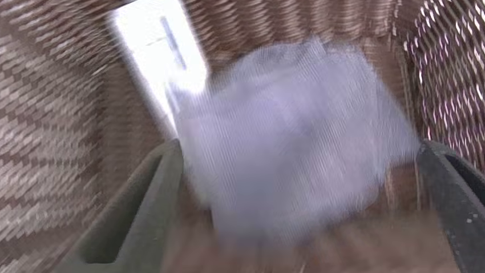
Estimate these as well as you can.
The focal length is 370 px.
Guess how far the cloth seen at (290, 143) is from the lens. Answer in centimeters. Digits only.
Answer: 27.5
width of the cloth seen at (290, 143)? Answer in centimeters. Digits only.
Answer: 16.5
